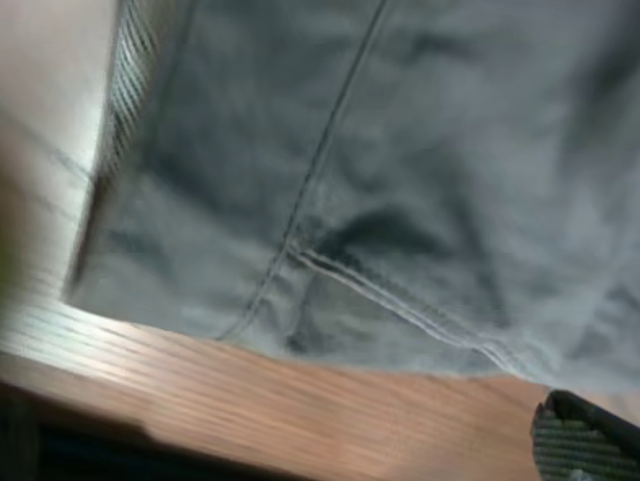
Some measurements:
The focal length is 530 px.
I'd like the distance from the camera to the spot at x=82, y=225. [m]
Maybe 0.151 m.
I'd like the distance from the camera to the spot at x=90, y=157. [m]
Maybe 0.135 m.
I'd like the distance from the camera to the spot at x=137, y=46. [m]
Maybe 0.117 m.
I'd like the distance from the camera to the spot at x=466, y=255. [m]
Maybe 0.176 m.
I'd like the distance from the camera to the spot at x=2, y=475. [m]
Maybe 0.083 m.
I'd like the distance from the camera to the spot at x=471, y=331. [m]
Maybe 0.205 m.
